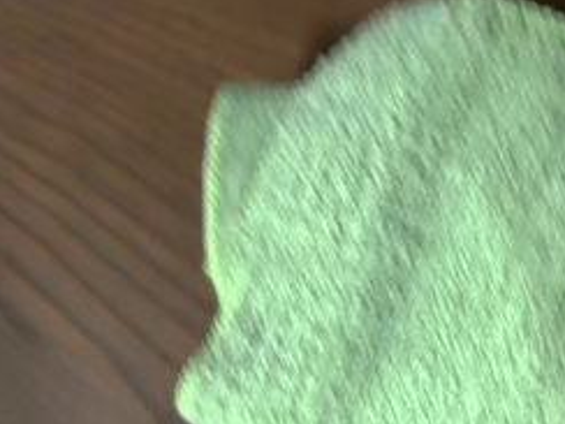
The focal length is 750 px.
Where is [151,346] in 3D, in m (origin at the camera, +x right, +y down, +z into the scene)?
(-0.044, 0.046, 0.253)

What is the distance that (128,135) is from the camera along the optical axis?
260 millimetres

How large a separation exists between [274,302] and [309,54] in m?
0.080

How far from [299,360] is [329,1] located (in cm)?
10.4

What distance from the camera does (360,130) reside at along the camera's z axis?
16.6 cm

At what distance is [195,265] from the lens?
243mm

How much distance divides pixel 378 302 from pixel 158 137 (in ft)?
0.381

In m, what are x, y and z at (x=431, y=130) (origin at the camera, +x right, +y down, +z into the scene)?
(0.031, -0.017, 0.157)

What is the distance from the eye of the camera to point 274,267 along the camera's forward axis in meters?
0.176

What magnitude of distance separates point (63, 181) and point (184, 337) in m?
0.078

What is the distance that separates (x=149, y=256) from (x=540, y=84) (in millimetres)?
148

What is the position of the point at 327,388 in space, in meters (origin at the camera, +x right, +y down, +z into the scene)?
(0.010, 0.041, 0.171)

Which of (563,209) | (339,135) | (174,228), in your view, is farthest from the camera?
(174,228)

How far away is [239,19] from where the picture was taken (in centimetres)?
23.4

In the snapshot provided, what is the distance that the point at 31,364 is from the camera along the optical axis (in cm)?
28.8

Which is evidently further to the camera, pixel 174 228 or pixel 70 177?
pixel 70 177

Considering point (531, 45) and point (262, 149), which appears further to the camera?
point (262, 149)

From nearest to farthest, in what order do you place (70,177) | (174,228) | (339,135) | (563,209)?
(563,209)
(339,135)
(174,228)
(70,177)

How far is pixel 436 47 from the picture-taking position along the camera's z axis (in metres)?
0.157

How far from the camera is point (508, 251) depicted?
0.150 meters

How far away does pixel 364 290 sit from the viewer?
16.5cm

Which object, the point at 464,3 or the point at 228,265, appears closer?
the point at 464,3

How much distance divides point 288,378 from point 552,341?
0.199 feet
